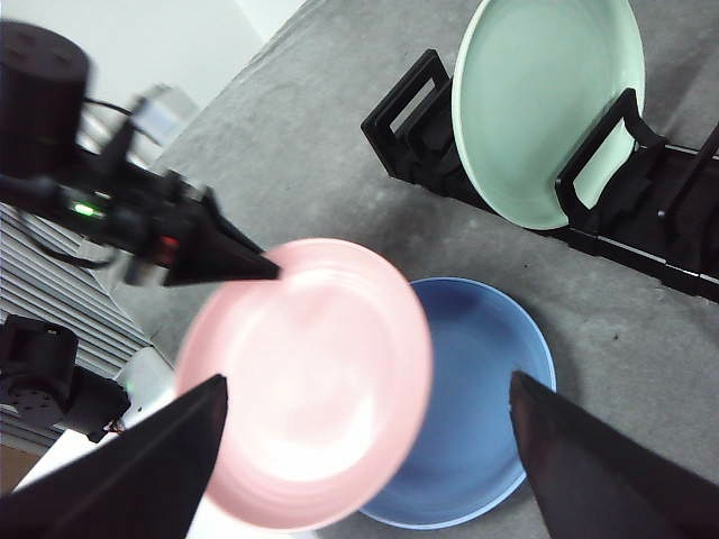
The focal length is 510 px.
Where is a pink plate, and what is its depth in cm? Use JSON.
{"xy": [320, 348], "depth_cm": 36.6}
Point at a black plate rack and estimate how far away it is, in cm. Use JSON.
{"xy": [653, 244], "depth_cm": 38.5}
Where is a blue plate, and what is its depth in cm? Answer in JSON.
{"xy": [463, 466], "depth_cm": 36.6}
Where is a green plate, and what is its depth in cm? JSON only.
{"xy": [543, 64], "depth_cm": 39.5}
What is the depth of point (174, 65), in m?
1.489
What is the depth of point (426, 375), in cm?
30.5
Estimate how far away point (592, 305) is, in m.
0.397
